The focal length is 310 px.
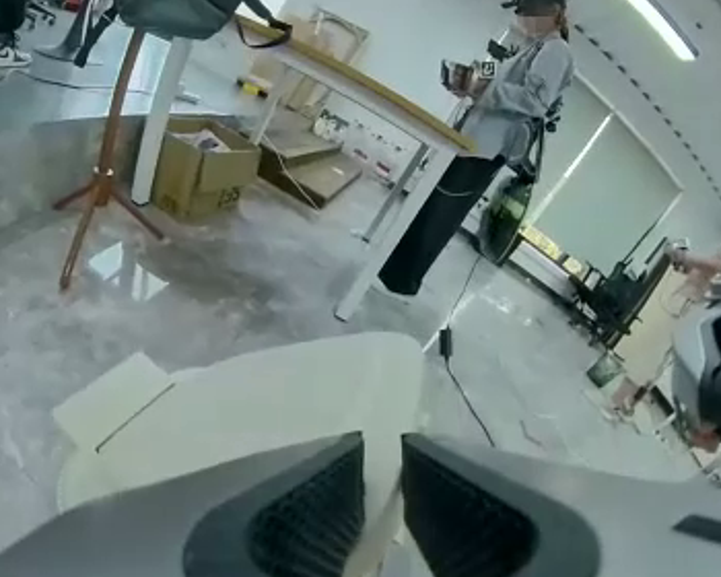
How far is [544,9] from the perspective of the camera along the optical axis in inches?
32.25

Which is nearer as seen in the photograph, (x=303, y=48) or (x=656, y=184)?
(x=303, y=48)

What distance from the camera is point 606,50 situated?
2333mm

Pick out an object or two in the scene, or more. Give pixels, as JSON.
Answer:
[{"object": "lid", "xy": [237, 398]}]

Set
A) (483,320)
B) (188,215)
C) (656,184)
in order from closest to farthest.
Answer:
1. (188,215)
2. (483,320)
3. (656,184)

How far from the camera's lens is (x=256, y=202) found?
1.59 meters

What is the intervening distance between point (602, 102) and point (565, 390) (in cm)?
350.6

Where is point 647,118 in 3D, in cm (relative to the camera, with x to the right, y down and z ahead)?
(352.8, -209.4, 262.0)

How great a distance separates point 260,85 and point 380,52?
4.585ft

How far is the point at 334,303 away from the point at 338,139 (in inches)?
105.02

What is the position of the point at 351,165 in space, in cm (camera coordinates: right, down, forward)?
(-10.5, -126.3, 305.6)

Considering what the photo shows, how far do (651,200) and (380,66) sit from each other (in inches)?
155.81

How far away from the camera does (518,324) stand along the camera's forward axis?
2.11 metres

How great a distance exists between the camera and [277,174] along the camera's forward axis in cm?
188.7

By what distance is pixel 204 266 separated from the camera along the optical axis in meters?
1.02

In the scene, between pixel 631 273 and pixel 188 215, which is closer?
pixel 188 215

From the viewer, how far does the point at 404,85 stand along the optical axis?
308.5 cm

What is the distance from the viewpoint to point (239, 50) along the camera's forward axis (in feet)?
9.93
